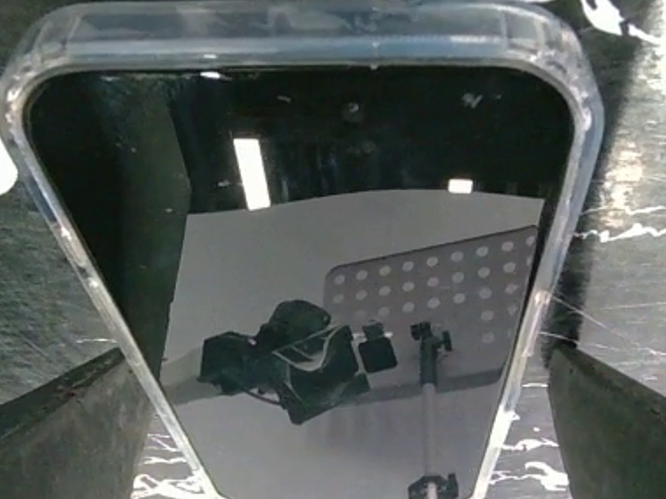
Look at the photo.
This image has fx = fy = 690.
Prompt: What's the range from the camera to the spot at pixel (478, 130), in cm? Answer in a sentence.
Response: The camera sees the spot at pixel (478, 130) at a depth of 9.1 centimetres.

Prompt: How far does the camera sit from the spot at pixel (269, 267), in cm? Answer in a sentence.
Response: The range from the camera to the spot at pixel (269, 267) is 11.4 centimetres.

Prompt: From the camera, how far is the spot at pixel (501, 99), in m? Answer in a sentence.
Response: The z-distance from the camera to the spot at pixel (501, 99) is 0.086 metres.

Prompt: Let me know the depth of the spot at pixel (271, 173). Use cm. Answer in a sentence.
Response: The camera sees the spot at pixel (271, 173) at a depth of 9.8 centimetres.

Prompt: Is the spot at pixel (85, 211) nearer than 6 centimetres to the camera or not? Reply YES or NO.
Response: NO

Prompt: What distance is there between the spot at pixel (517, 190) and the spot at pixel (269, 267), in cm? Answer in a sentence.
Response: The Euclidean distance from the spot at pixel (517, 190) to the spot at pixel (269, 267) measures 4.2 centimetres.

